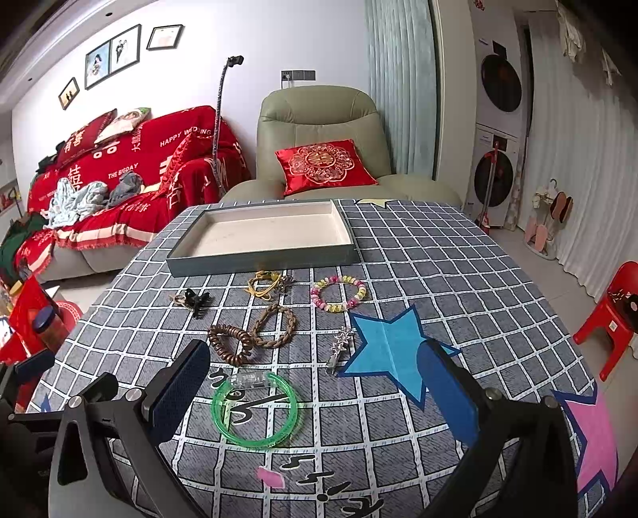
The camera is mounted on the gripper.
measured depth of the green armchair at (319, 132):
123.7 cm
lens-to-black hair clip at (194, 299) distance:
28.6 cm
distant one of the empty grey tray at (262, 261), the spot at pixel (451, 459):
The empty grey tray at (262, 261)
